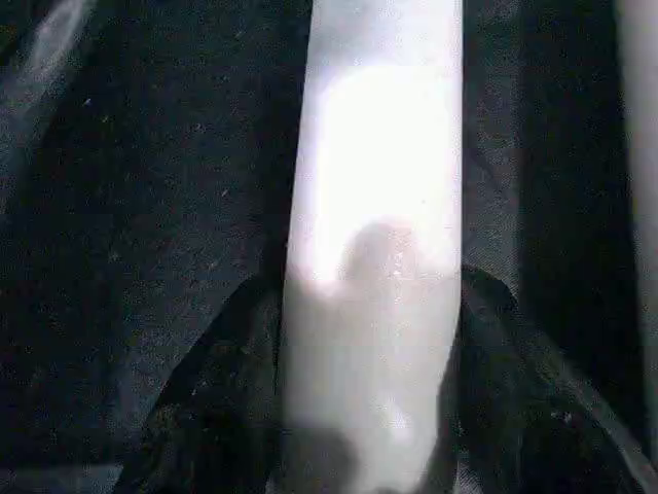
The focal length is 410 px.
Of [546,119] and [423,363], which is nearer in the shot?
[423,363]

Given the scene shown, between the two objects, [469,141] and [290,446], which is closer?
[290,446]

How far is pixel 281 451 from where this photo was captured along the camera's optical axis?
0.08 metres

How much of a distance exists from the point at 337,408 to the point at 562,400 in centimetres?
3.9

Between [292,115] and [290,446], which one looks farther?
[292,115]

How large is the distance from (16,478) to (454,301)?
0.14 meters

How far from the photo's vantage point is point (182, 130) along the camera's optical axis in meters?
0.14

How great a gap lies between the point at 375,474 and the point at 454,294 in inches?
1.55

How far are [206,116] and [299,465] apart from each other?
114 millimetres

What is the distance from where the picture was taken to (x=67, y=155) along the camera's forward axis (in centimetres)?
14.4

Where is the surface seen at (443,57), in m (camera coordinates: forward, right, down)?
(0.098, 0.028, -0.047)

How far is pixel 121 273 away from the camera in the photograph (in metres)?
0.13

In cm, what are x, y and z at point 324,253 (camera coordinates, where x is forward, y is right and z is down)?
(8.6, -0.1, 0.1)

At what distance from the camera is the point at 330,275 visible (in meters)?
0.08

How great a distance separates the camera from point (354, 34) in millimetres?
97

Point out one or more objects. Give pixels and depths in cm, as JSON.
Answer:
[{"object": "black cover", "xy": [134, 205], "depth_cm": 13.8}]

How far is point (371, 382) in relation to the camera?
79 mm

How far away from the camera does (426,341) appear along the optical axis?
0.08 meters
